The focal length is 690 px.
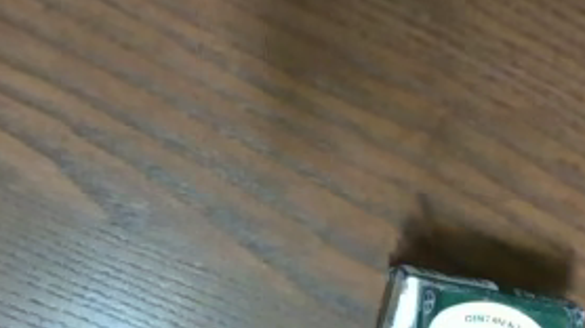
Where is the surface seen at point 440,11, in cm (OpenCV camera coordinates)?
(5.2, -5.3, 23.6)

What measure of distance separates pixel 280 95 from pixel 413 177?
5.4 centimetres

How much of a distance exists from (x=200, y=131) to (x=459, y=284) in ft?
0.330

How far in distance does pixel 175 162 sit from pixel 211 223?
0.024 metres

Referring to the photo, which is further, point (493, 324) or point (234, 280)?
point (234, 280)

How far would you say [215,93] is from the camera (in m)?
0.235

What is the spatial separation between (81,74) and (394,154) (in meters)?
0.110

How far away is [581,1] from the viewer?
0.237 m

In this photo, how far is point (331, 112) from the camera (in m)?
0.236

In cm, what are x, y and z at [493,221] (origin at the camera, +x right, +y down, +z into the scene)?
(7.2, 2.1, 23.9)

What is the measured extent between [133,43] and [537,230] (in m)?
0.155

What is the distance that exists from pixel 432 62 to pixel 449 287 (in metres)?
0.078

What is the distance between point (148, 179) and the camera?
0.236 m

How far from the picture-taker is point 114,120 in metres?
0.235

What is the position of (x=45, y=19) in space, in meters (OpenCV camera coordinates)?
(-0.082, -0.048, 0.234)

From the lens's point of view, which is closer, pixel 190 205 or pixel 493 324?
pixel 493 324

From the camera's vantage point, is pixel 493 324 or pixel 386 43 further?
pixel 386 43

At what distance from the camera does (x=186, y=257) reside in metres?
0.237

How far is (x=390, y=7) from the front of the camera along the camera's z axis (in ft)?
0.773

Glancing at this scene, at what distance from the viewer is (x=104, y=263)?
0.237m

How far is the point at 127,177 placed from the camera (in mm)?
236
